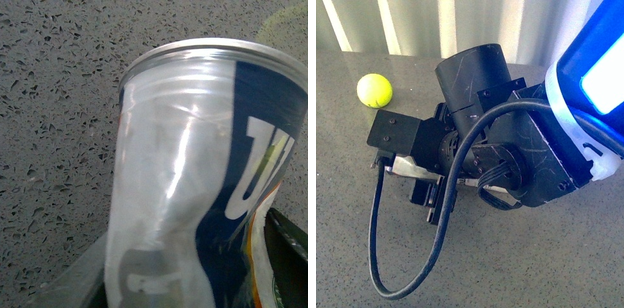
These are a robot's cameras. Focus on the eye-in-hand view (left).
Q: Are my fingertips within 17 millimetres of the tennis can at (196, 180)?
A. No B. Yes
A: A. No
